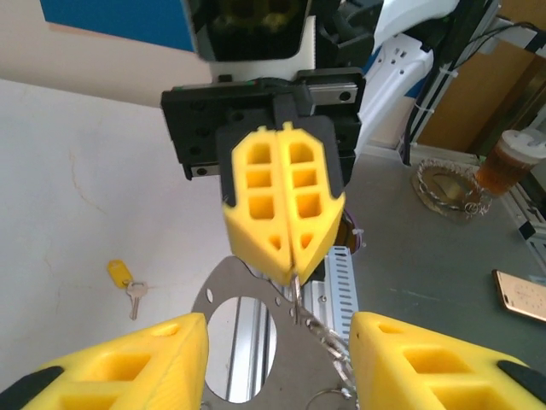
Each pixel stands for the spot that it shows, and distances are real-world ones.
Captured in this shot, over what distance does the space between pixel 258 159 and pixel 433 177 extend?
69.3 cm

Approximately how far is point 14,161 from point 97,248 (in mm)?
245

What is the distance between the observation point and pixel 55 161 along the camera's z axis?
0.575m

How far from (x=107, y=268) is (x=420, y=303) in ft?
1.508

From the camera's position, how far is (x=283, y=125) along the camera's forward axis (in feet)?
0.478

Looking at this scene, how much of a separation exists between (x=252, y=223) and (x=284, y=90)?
6.8cm

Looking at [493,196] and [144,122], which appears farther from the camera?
[493,196]

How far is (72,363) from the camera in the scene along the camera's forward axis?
0.222 feet

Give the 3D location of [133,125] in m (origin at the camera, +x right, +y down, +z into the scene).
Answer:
(-0.284, -0.159, 0.678)

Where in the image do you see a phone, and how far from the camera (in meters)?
(520, 294), 0.545 meters

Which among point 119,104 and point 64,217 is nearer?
point 64,217

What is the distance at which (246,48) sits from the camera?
5.42 inches

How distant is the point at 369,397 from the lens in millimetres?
77

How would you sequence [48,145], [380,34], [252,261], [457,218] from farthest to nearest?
[457,218], [48,145], [380,34], [252,261]

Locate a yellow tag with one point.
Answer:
(120, 273)

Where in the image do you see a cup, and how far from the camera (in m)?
[512, 166], 0.686 m

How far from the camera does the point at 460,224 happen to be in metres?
0.657

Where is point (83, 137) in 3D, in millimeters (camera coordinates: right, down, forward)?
(-358, -125, 627)

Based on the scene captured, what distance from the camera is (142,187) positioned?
1.868 feet

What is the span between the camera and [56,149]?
594 mm
